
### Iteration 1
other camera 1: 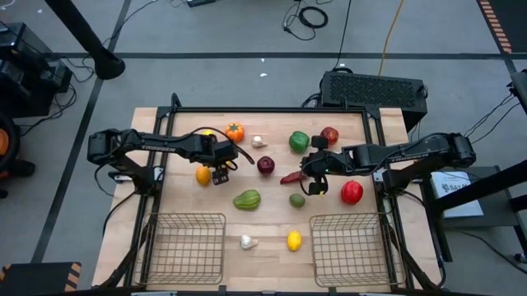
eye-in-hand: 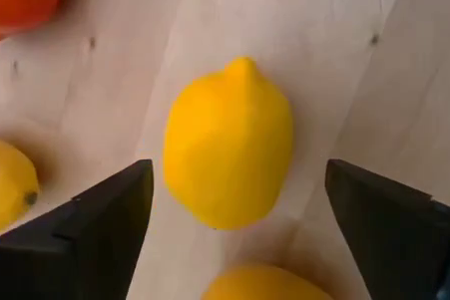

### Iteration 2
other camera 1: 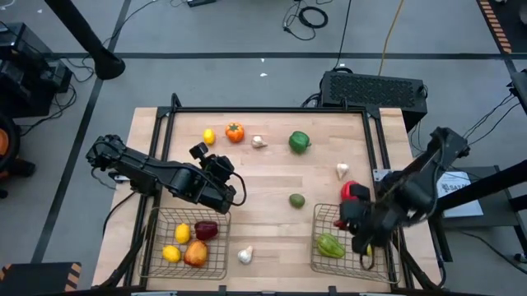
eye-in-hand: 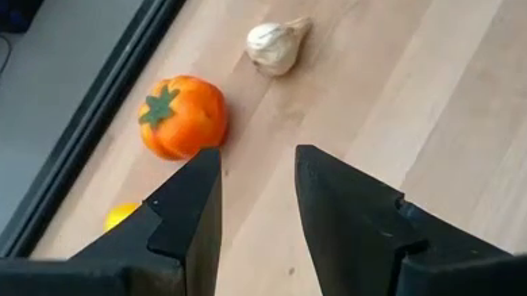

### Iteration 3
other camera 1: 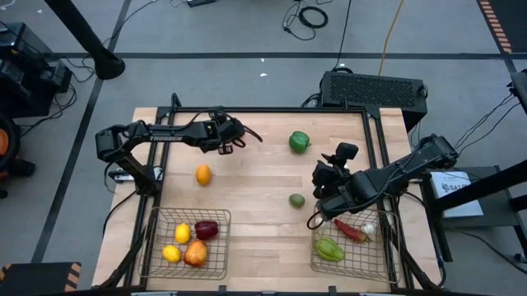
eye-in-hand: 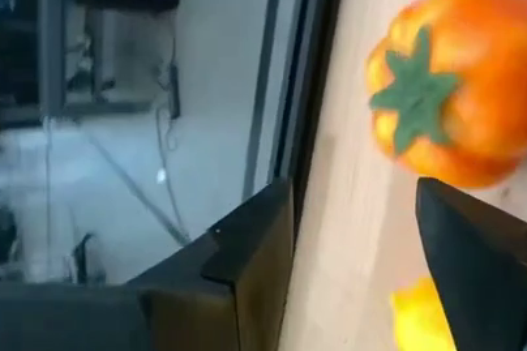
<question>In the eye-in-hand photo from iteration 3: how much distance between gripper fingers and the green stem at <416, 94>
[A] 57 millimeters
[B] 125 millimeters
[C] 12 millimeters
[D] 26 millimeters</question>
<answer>A</answer>
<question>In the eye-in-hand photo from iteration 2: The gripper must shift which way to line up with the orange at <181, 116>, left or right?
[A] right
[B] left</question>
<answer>B</answer>
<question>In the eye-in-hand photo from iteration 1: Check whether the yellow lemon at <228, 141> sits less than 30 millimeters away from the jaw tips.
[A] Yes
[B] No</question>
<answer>A</answer>
